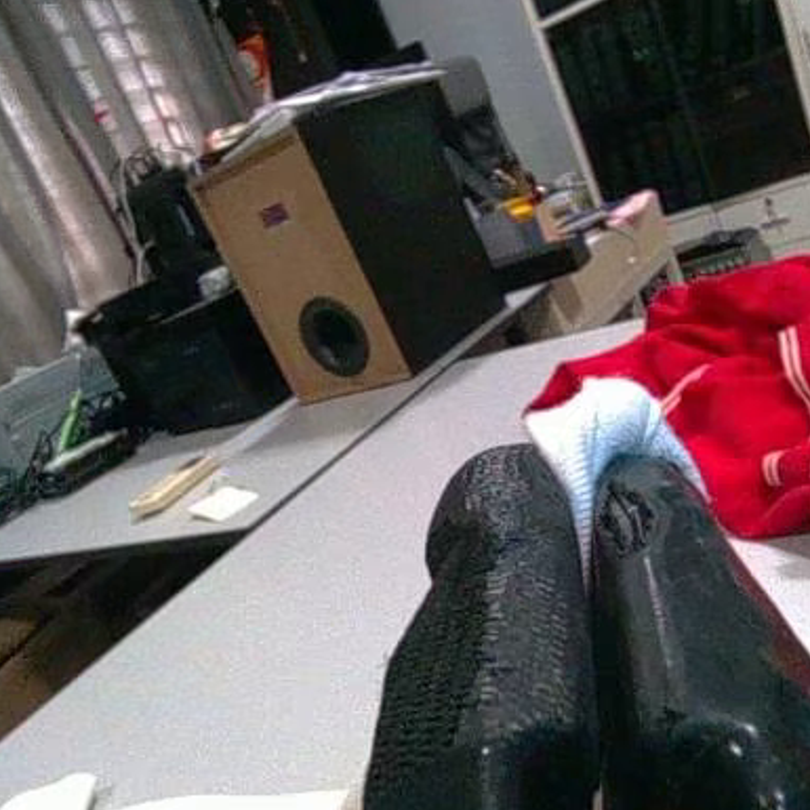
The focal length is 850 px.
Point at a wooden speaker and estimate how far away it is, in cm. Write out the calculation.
Pixel: (341, 230)
Edge pixels: (307, 113), (389, 381)
Size in pixels = sqrt((389 - 307)^2 + (381 - 113)^2) = 280 px
True size: about 32.8 cm
Depth = focal length * true size / size in pixels = 850 * 32.8 / 280 = 99.6 cm
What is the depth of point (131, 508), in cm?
95.1
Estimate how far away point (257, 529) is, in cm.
79.4
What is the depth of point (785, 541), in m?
0.431
